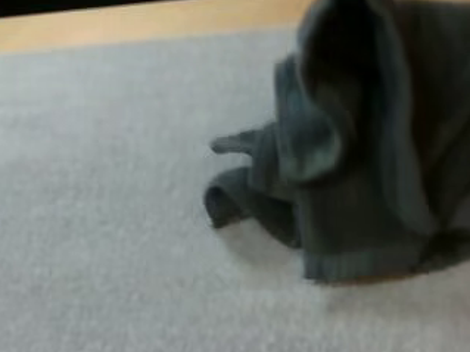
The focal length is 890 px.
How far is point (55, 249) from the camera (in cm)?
62.7
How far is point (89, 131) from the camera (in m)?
0.700
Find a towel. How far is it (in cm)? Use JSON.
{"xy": [417, 128], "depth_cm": 49.5}
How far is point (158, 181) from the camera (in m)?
0.640
